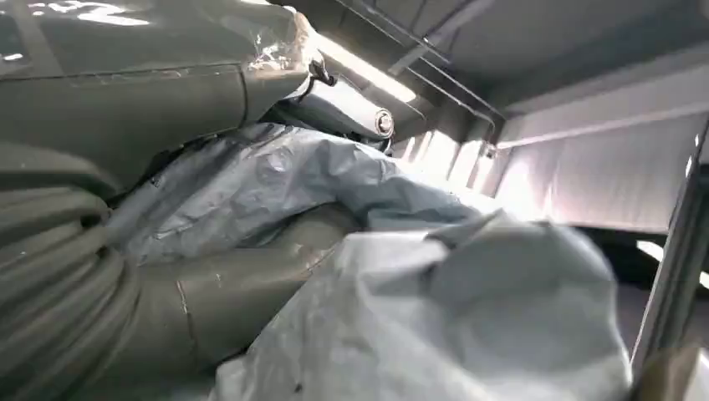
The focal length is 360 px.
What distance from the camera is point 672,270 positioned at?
261.5cm
